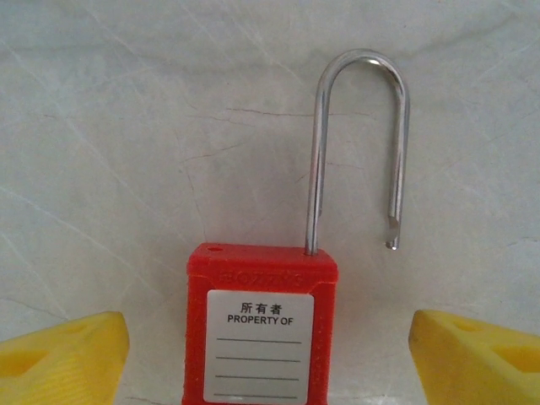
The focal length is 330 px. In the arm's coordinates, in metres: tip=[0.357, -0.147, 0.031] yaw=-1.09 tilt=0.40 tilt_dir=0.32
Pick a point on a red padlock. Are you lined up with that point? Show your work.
Red padlock: pixel (257, 338)
Where the gripper would land: (268, 329)
Error right in the picture ≈ -0.003 m
Error up in the picture ≈ 0.001 m
Picture right, in the arm's axes = (cos(yaw), sin(yaw)) = (cos(-1.09), sin(-1.09)) = (0.462, -0.887)
Picture up, in the arm's axes = (-sin(yaw), cos(yaw)) = (0.887, 0.462)
Move = error right × picture right + error up × picture up = -0.003 × (0.462, -0.887) + 0.001 × (0.887, 0.462) = (0.000, 0.003) m
Target = tip + move = (0.357, -0.147) + (0.000, 0.003) = (0.357, -0.144) m
Length of the move = √(0.000² + 0.003²) = 0.003 m
Lined up (within 0.02 m)? 0.003 < 0.02, so yes
